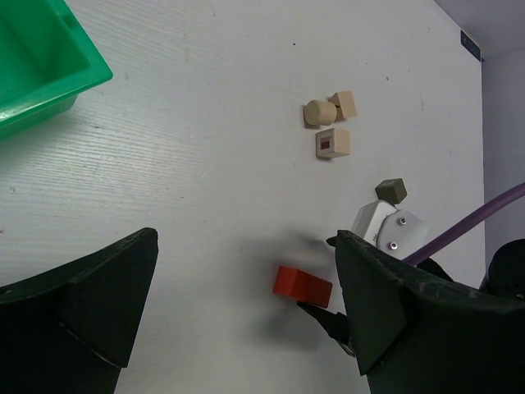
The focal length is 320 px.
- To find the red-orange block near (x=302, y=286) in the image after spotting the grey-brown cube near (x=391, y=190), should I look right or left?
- Left
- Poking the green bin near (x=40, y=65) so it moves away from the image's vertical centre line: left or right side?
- Right
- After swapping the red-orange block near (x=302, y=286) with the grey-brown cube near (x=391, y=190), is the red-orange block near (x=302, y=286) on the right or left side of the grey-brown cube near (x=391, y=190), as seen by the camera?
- Right
